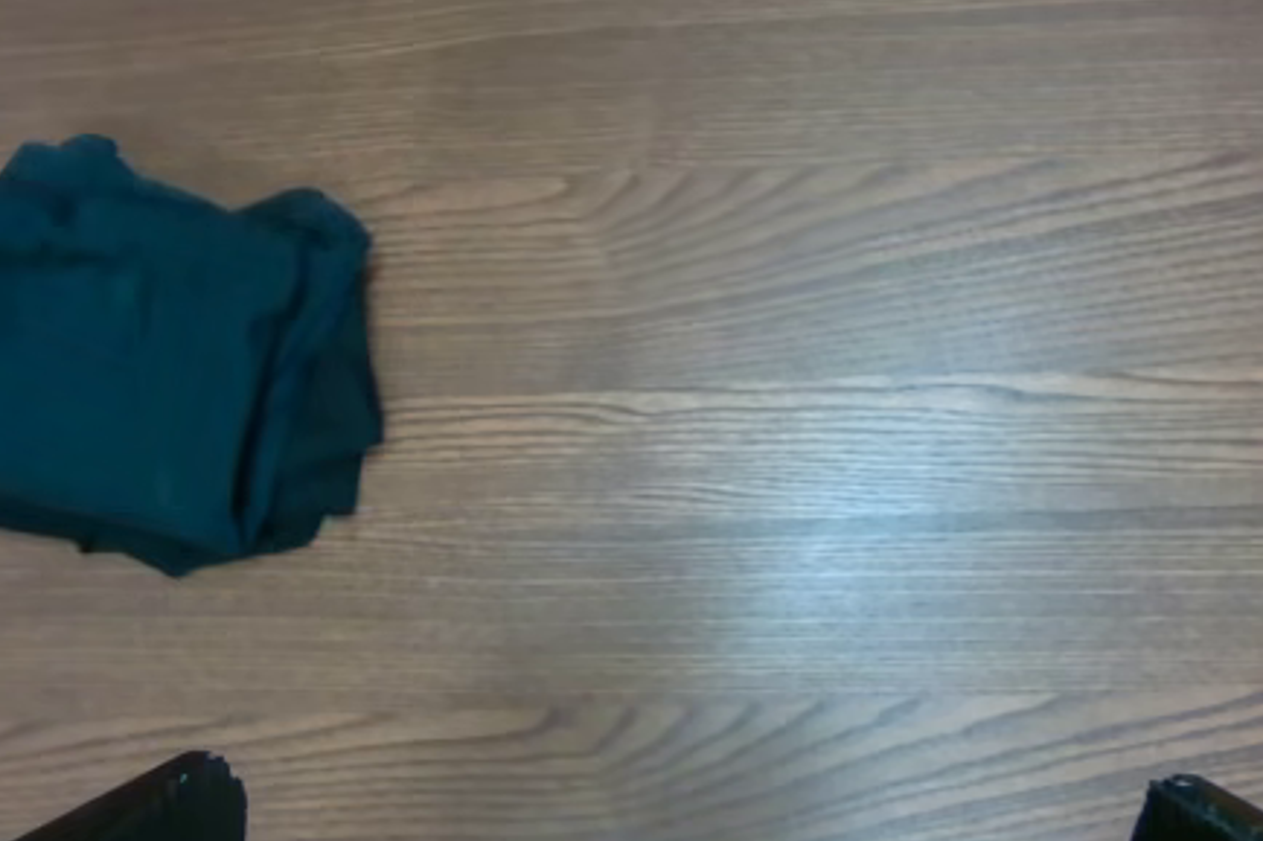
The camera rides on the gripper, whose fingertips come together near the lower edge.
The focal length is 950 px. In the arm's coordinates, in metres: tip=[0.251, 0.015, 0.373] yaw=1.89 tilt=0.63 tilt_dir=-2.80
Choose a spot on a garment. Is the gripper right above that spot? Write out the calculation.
Garment: pixel (141, 414)
Going straight down, the gripper lands at: (701, 675)
Gap right in the picture ≈ -0.254 m
Gap up in the picture ≈ 0.114 m
Picture right, in the arm's axes = (cos(yaw), sin(yaw)) = (cos(1.89), sin(1.89)) = (-0.314, 0.949)
Picture up, in the arm's axes = (-sin(yaw), cos(yaw)) = (-0.949, -0.314)
Move = gap right × picture right + gap up × picture up = -0.254 × (-0.314, 0.949) + 0.114 × (-0.949, -0.314) = (-0.028, -0.277) m
New position = tip + move = (0.251, 0.015) + (-0.028, -0.277) = (0.223, -0.262) m
Length of the move = √((-0.028)² + (-0.277)²) = 0.278 m
Lined up (within 0.02 m)? 0.278 ≥ 0.02, so no
